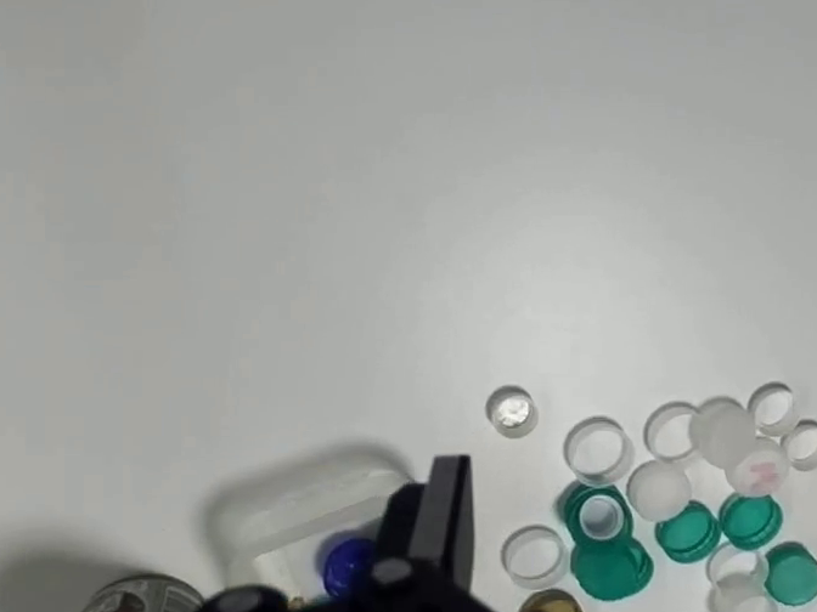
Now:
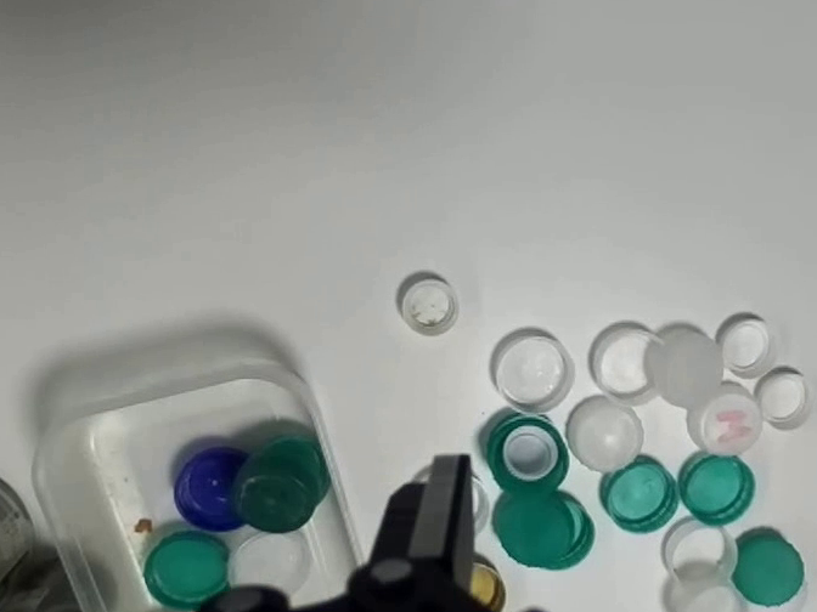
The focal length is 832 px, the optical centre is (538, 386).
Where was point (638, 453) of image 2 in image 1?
[687, 501]
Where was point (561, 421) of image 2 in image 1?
[623, 486]
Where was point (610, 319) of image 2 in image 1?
[660, 402]
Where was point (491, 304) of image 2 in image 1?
[562, 402]
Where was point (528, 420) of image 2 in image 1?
[597, 491]
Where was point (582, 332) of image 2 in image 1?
[638, 415]
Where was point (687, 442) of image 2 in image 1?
[726, 488]
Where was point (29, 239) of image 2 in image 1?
[189, 403]
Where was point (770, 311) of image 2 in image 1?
[792, 379]
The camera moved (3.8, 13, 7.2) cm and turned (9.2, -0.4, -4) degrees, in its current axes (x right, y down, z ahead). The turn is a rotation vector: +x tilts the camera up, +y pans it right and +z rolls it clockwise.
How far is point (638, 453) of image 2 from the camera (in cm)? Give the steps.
Match in image 1: (687, 501)
Lens distortion: small
With the camera's turn undone = (687, 501) rotated by (-9.2, 0.4, 4) degrees = (685, 653)
Parallax in y = 653 - 453 = 200 px
Pixels from centre = 653 - 386 = 267 px
Depth = (focal length × move down - pixels from centre × move ahead) / parallax = (832 × 13 - 267 × 7.2) / 200 = (10816 - 1922.4) / 200 = 8893.6 / 200 = 44.5 cm
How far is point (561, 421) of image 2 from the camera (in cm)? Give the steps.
Match in image 1: (623, 486)
Lens distortion: small
With the camera's turn undone = (623, 486) rotated by (-9.2, 0.4, 4) degrees = (620, 632)
Parallax in y = 632 - 421 = 211 px
Pixels from centre = 632 - 386 = 246 px
Depth = (focal length × move down - pixels from centre × move ahead) / parallax = (832 × 13 - 246 × 7.2) / 211 = (10816 - 1771.2) / 211 = 9044.8 / 211 = 42.9 cm
